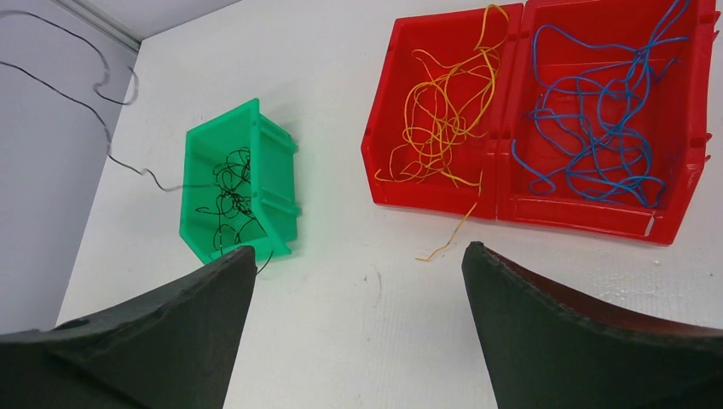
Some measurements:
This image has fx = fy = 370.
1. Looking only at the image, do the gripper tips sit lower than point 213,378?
No.
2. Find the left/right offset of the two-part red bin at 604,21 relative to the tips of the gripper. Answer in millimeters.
For the two-part red bin at 604,21: 195 mm right.
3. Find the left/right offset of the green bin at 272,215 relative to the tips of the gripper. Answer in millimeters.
For the green bin at 272,215: 97 mm left.
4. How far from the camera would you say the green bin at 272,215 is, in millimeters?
About 399 mm.
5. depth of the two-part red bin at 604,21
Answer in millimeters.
I'd estimate 293 mm.
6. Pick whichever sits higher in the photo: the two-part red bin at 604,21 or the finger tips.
In the photo, the two-part red bin at 604,21 appears higher than the finger tips.
